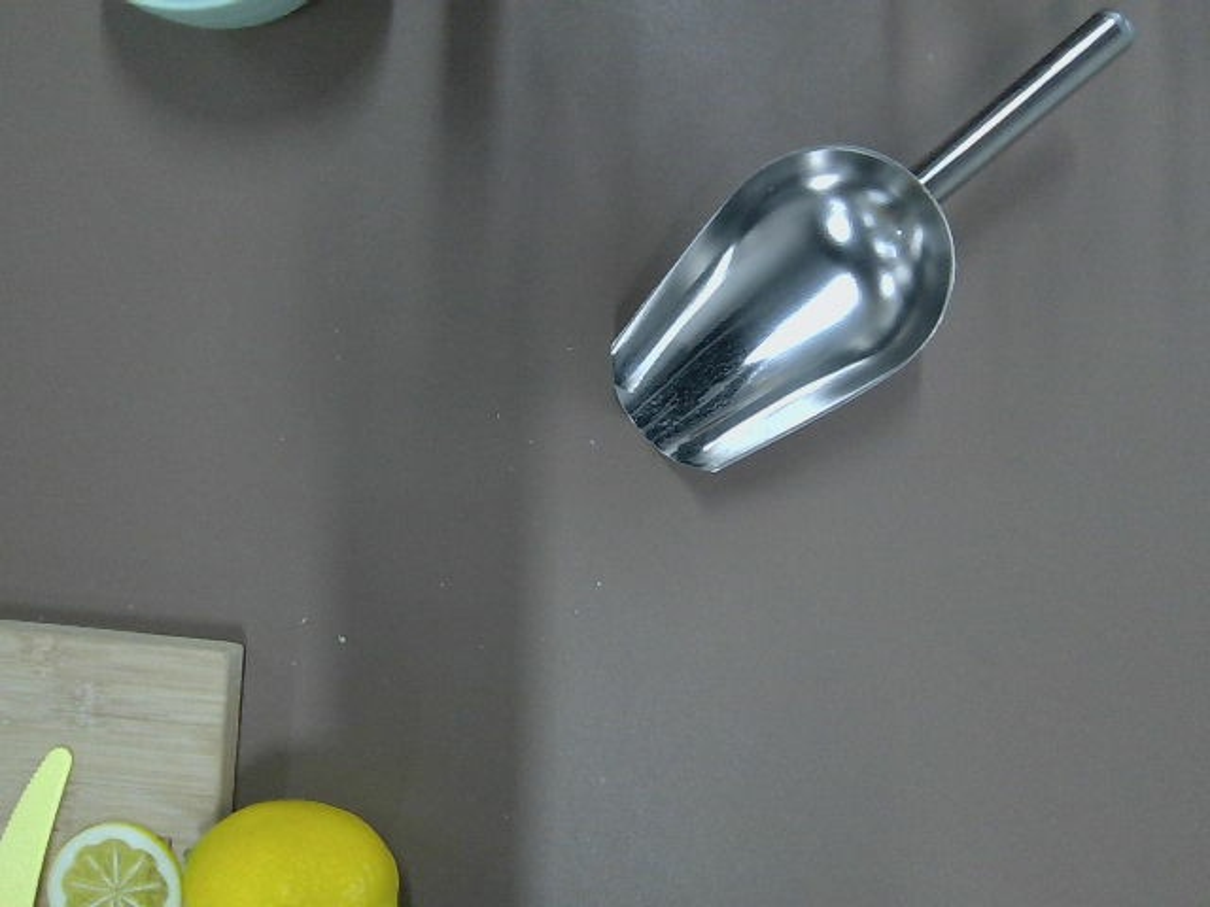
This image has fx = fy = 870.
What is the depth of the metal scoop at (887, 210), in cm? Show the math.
True size ~ 20.6 cm
Opposite edges: (654, 444), (1028, 70)
Size in the image = sqrt((1028 - 654)**2 + (444 - 70)**2) = 529 px
Depth = focal length * true size / size in the image = 870 * 20.6 / 529 = 33.9 cm
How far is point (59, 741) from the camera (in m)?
0.38
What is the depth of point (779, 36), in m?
0.39
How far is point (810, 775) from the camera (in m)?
0.38
